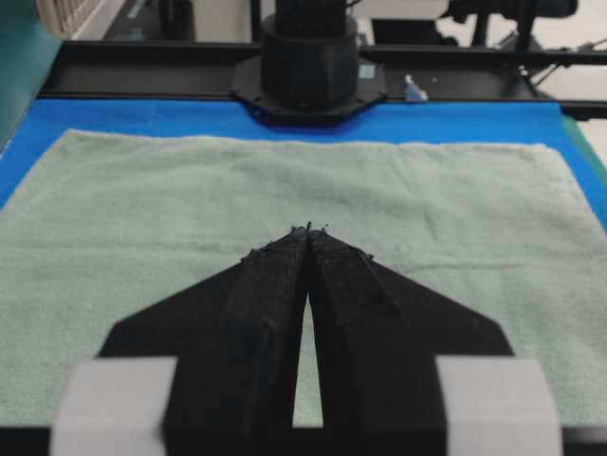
The surface at 238,85 appears at a camera distance of 750 millimeters.
The distance from the camera to the surface at 524,341 is 105 millimeters.
The depth of the surface at 76,233 is 516 millimeters.
